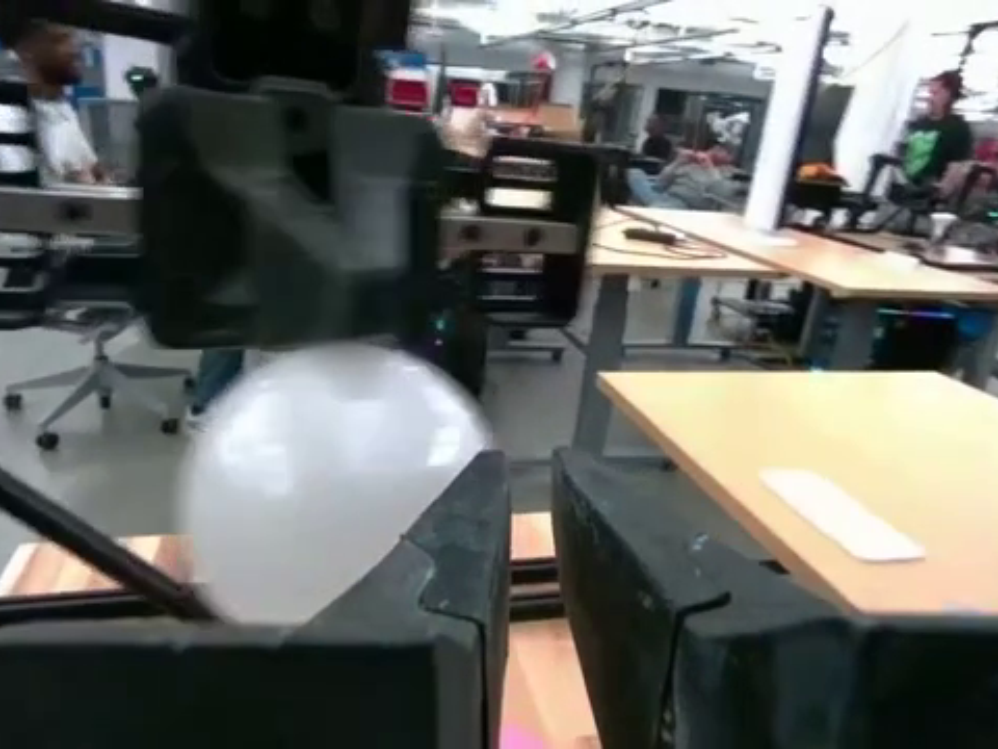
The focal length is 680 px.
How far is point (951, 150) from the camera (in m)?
3.27
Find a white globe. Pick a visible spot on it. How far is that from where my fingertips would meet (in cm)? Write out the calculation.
Where the fingertips would meet: at (522, 481), depth ≈ 10.9 cm
White globe: at (346, 433), depth ≈ 11.3 cm
Ahead = object depth - fingertip depth = 11.3 - 10.9 = 0.4 cm
Right of the fingertips ≈ -2.9 cm
Down from the fingertips ≈ -0.7 cm
Straight-line distance = sqrt(ahead^2 + right^2 + down^2) = sqrt(0.4^2 + (-2.9)^2 + (-0.7)^2) = 3.0 cm
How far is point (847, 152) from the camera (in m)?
3.49
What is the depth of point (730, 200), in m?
3.62
